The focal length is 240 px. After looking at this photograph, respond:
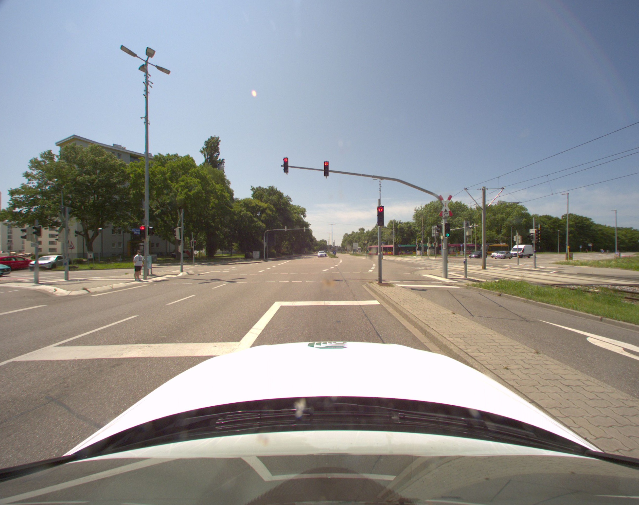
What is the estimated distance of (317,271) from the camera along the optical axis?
1687 cm

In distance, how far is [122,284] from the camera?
1144 cm

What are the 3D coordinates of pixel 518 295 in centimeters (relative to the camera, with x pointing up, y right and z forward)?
(-142, 638, 784)

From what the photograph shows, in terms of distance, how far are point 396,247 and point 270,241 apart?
42.0 m

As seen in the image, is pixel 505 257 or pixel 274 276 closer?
pixel 274 276

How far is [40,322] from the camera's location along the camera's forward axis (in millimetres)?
5509

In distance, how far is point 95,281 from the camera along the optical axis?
13408mm

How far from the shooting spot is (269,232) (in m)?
49.5

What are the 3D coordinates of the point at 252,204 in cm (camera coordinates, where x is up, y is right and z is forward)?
(867, -1346, 4469)

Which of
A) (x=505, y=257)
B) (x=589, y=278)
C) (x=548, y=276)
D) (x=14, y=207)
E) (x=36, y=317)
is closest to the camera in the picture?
(x=36, y=317)

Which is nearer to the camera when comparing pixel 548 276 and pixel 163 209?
pixel 548 276

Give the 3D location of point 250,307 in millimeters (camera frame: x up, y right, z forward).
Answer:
(-1534, -2023, 6596)

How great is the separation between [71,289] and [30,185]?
131 feet

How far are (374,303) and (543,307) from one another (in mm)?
4583

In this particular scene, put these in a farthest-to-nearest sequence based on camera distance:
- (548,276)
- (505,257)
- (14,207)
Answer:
(505,257)
(14,207)
(548,276)

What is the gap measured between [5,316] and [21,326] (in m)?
1.77

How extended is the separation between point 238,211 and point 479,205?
118ft

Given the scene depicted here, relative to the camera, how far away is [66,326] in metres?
5.25

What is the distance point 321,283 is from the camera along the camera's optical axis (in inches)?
432

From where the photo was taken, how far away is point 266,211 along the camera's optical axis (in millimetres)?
45487

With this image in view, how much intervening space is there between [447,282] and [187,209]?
3940 cm

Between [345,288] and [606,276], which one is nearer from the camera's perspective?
[345,288]

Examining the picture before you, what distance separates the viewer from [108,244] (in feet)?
162
